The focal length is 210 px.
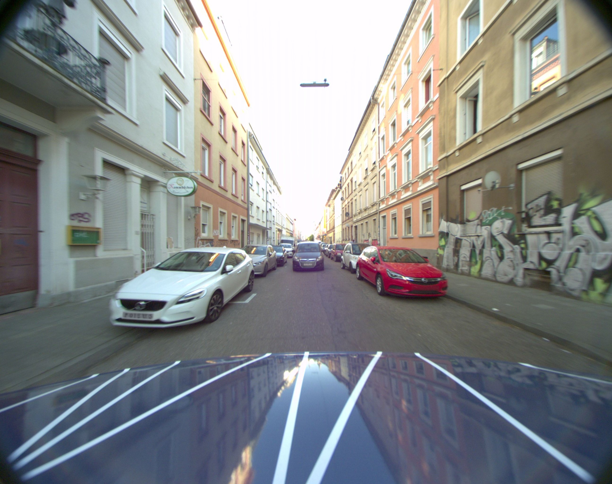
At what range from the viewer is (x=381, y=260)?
22.2 ft

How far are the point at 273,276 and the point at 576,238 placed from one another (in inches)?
396

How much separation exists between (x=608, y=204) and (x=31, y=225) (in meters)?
12.2

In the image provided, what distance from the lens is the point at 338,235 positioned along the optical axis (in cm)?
4587

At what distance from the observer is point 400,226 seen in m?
14.7

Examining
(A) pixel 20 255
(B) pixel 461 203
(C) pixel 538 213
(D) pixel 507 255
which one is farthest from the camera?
(B) pixel 461 203

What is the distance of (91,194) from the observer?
515 cm

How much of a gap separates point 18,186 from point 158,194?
374 centimetres

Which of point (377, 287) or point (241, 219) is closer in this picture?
point (377, 287)

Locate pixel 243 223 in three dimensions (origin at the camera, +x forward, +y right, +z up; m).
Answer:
(19.02, -5.64, 1.82)

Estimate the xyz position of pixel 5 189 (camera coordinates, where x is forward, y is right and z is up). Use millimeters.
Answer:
(4247, -5970, 1085)

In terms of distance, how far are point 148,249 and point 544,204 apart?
41.6ft

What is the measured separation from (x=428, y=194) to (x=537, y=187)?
535 centimetres

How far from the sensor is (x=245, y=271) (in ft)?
21.0

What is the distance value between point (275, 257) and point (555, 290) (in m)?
10.6

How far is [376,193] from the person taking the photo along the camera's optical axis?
19.9 metres

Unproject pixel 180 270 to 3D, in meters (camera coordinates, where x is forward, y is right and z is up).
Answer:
(5.60, -3.30, -0.67)

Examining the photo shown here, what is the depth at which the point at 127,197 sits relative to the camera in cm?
676

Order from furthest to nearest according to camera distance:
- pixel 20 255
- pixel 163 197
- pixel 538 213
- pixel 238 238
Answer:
1. pixel 238 238
2. pixel 163 197
3. pixel 538 213
4. pixel 20 255

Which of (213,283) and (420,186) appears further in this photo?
(420,186)

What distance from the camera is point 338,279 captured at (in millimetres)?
9585

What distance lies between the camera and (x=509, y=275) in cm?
665

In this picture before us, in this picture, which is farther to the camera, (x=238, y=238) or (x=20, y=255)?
(x=238, y=238)
